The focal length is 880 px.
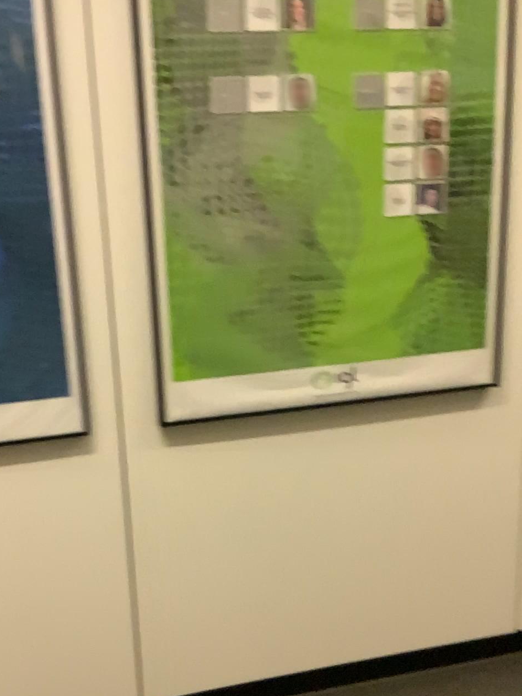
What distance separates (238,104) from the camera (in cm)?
204

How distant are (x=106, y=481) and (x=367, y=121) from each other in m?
1.07

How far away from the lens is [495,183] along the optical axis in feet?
7.55

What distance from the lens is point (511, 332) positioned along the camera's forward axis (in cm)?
243

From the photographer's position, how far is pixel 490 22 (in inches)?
86.7

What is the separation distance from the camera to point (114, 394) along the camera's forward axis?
211 cm

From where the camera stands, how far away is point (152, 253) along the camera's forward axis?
6.75ft

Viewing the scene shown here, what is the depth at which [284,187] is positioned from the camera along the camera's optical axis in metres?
2.11

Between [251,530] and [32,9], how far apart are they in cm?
134

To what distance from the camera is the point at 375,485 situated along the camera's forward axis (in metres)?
2.39

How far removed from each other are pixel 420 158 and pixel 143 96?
2.27 feet

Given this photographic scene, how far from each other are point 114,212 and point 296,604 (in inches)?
45.5

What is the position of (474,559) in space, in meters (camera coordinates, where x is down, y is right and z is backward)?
(0.61, 0.61, -2.54)

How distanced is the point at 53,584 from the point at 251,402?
671 mm

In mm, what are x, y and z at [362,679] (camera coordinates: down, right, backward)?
(942, 291, -2485)

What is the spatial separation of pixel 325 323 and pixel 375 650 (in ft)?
3.21

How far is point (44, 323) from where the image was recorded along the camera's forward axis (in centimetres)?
200

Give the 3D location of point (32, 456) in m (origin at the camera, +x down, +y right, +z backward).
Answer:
(0.26, -0.54, -2.07)
